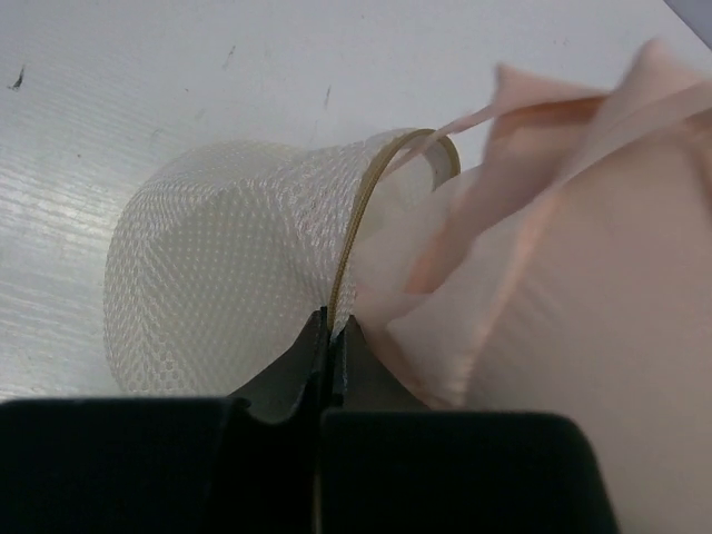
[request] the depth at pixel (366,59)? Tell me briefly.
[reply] The camera sees pixel (366,59) at a depth of 30.5cm.
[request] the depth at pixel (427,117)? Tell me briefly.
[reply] The camera sees pixel (427,117) at a depth of 32.6cm.
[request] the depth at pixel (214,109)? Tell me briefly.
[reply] The camera sees pixel (214,109) at a depth of 25.4cm.
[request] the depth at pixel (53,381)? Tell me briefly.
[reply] The camera sees pixel (53,381) at a depth of 21.1cm.
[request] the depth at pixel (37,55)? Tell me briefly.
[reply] The camera sees pixel (37,55) at a depth of 21.5cm.
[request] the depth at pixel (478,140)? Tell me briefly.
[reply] The camera sees pixel (478,140) at a depth of 34.7cm.
